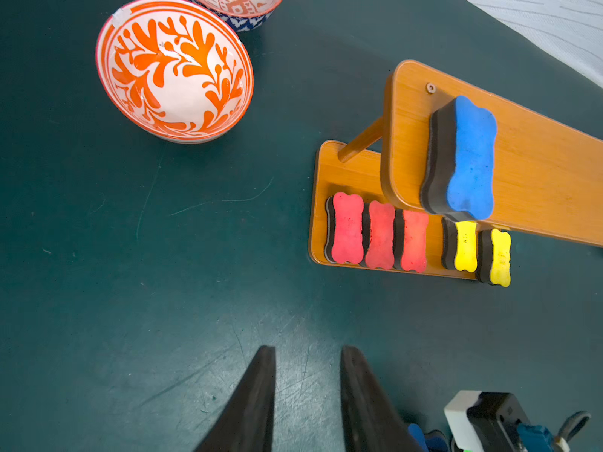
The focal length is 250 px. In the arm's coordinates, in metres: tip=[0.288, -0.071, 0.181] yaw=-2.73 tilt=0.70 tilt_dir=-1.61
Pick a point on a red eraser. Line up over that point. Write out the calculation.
Red eraser: at (344, 206)
Spot straight below the gripper: (250, 299)
Offset right in the picture: about 0.093 m
Offset up in the picture: about 0.089 m
Picture right, in the arm's axes = (cos(yaw), sin(yaw)) = (cos(-2.73), sin(-2.73)) = (-0.916, -0.400)
Picture up, in the arm's axes = (-sin(yaw), cos(yaw)) = (0.400, -0.916)
Move = offset right * picture right + offset up * picture up = 0.093 * (-0.916, -0.400) + 0.089 * (0.400, -0.916) = (-0.050, -0.119) m
New position = tip + move = (0.288, -0.071) + (-0.050, -0.119) = (0.238, -0.190) m
Distance to move = sqrt((-0.050)^2 + (-0.119)^2) = 0.129 m
Lined up before moving (within 0.02 m)? 0.129 >= 0.02, so no
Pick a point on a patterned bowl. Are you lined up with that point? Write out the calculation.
Patterned bowl: at (173, 60)
Spot straight below the gripper: (250, 299)
Offset right in the picture: about -0.079 m
Offset up in the picture: about 0.208 m
Picture right, in the arm's axes = (cos(yaw), sin(yaw)) = (cos(-2.73), sin(-2.73)) = (-0.916, -0.400)
Picture up, in the arm's axes = (-sin(yaw), cos(yaw)) = (0.400, -0.916)
Move = offset right * picture right + offset up * picture up = -0.079 * (-0.916, -0.400) + 0.208 * (0.400, -0.916) = (0.156, -0.159) m
New position = tip + move = (0.288, -0.071) + (0.156, -0.159) = (0.444, -0.230) m
Distance to move = sqrt(0.156^2 + (-0.159)^2) = 0.223 m
Lined up (within 0.02 m)? 0.223 >= 0.02, so no
